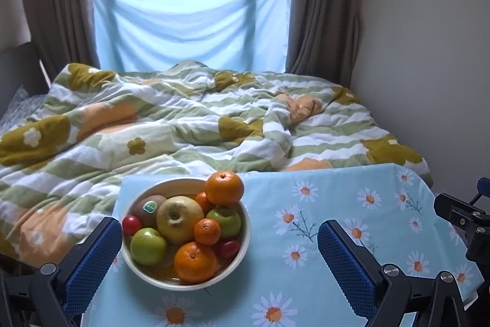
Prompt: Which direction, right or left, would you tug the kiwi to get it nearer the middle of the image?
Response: Right.

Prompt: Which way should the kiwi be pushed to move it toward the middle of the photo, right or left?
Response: Right.

